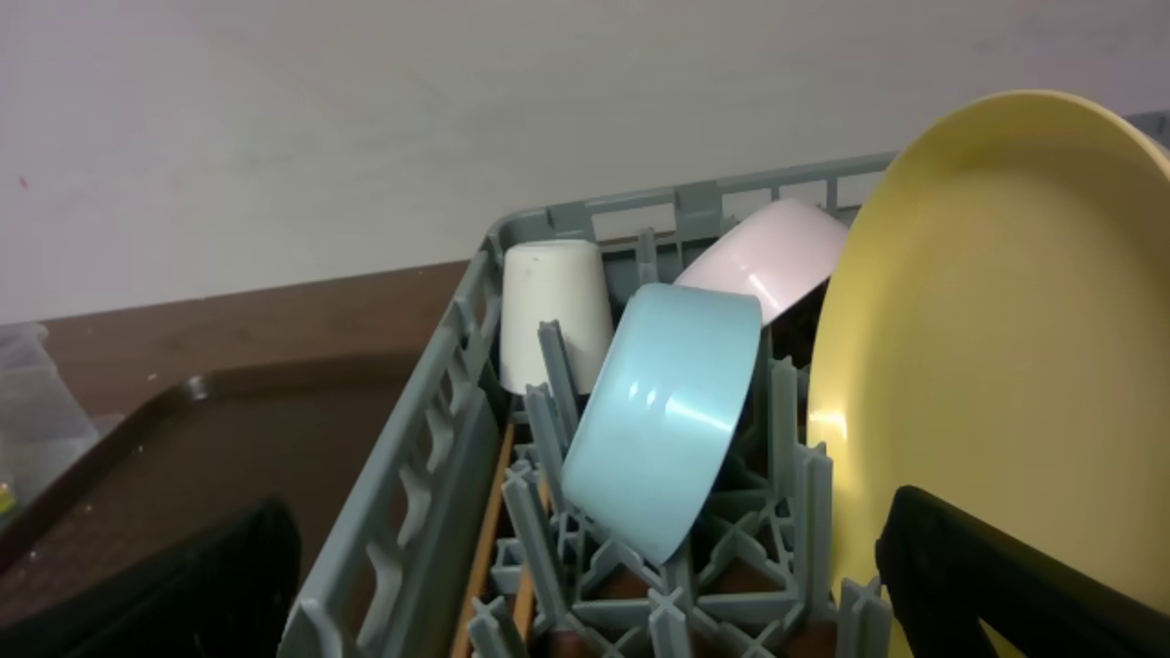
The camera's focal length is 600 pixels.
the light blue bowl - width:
2.0 inches
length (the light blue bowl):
3.9 inches
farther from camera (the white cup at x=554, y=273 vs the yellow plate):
The white cup
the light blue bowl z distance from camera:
8.1 inches
